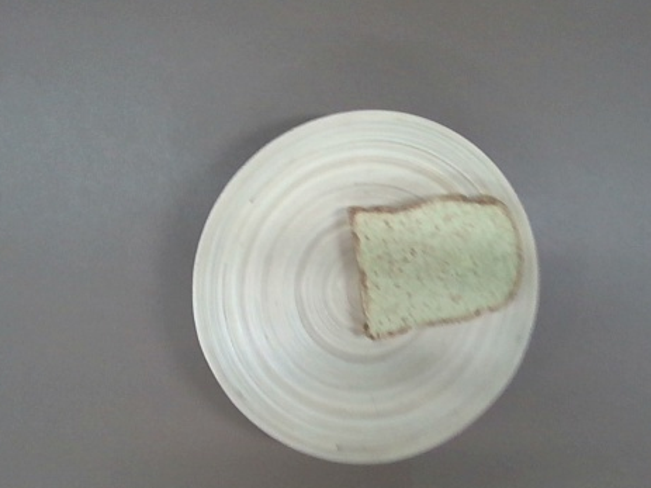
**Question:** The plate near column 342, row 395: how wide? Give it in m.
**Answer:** Approximately 0.302 meters

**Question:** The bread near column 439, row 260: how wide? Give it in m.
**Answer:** Approximately 0.142 meters

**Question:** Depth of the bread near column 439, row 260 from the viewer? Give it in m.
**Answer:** Approximately 0.477 meters

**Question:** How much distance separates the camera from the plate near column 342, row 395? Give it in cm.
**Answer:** Approximately 50.3 centimeters

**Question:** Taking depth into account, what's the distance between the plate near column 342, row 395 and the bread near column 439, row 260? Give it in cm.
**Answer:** Approximately 15.0 centimeters

